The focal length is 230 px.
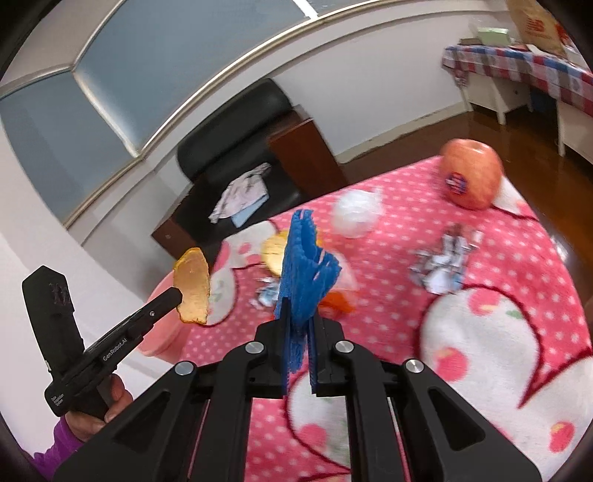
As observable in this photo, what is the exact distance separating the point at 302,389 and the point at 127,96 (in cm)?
196.7

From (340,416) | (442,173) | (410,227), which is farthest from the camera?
(410,227)

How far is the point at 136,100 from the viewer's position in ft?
3.605

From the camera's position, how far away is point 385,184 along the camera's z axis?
31.2 centimetres

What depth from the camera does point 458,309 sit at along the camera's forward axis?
6.19 inches

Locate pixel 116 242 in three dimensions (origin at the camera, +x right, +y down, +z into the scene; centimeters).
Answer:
(-108.6, -0.9, 105.2)

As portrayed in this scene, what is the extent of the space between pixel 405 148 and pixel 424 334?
144.5 cm

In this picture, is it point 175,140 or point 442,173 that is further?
point 175,140

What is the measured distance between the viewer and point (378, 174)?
1256 mm

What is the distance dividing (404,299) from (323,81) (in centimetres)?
144.5

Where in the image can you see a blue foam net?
[304,274]

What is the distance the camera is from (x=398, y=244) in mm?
244

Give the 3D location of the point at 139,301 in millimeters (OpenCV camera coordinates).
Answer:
(-767, 276, 889)

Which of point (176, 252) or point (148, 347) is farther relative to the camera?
point (176, 252)

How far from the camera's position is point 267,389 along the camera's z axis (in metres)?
0.065

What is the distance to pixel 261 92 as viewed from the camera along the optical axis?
1089 millimetres

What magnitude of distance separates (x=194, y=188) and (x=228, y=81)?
71.7cm

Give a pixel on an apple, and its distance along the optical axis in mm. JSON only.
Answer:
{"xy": [471, 178], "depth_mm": 176}

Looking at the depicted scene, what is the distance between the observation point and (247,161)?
1.218 meters
